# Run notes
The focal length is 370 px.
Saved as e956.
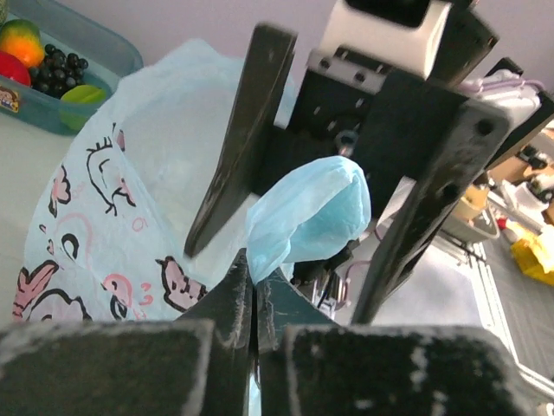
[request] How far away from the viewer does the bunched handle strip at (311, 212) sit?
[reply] From the viewpoint of this photo, the bunched handle strip at (311, 212) is 0.106 meters away.
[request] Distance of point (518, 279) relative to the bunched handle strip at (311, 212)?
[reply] Going straight from the bunched handle strip at (311, 212) to point (518, 279) covers 3.250 meters.
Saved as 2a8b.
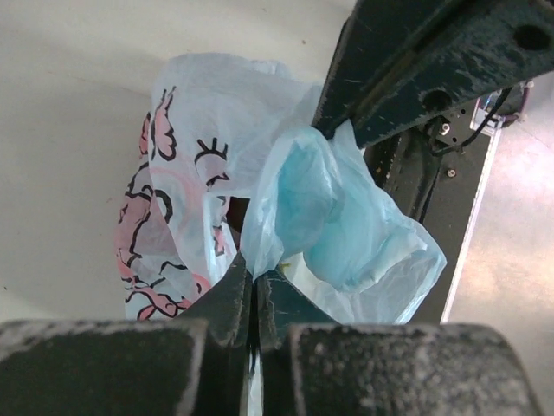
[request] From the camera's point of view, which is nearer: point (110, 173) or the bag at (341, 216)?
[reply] Of the two, point (110, 173) and the bag at (341, 216), the one nearest the camera is the bag at (341, 216).
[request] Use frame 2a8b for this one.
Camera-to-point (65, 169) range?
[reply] From where the picture was taken, point (65, 169) is about 0.371 meters away.
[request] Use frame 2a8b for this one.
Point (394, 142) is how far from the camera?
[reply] The camera is separated from point (394, 142) by 0.463 meters.
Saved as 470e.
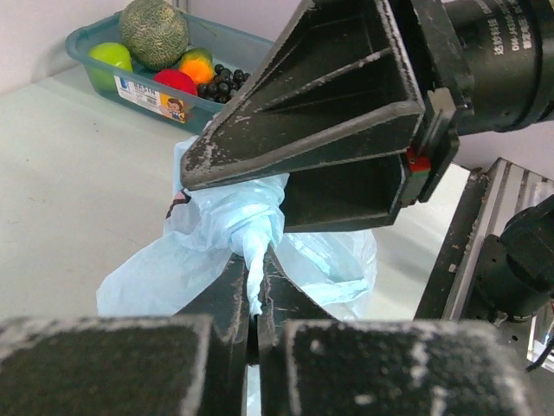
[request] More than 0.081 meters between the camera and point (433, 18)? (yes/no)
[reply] Yes.
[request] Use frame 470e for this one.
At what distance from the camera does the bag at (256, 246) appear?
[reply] From where the picture was taken, the bag at (256, 246) is about 0.122 meters away.
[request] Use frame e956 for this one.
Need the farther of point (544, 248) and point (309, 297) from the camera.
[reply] Between point (309, 297) and point (544, 248), the one that lies farther from the camera is point (544, 248).
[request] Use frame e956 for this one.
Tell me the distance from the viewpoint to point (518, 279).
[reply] Relative to the camera, point (518, 279) sits at a depth of 2.787 meters.
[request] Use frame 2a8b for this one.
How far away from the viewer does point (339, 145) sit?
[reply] As far as I can tell, point (339, 145) is 0.132 meters from the camera.
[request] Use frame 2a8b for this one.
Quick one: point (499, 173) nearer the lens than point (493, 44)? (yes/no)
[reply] No.
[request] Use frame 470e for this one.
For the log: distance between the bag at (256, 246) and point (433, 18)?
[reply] The bag at (256, 246) and point (433, 18) sit about 0.100 meters from each other.
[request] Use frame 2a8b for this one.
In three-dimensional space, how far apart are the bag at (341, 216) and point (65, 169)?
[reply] Measured point to point, the bag at (341, 216) and point (65, 169) are 0.351 meters apart.
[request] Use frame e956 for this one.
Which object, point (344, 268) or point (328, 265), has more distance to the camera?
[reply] From the camera's viewpoint, the farther of point (344, 268) and point (328, 265) is point (344, 268).
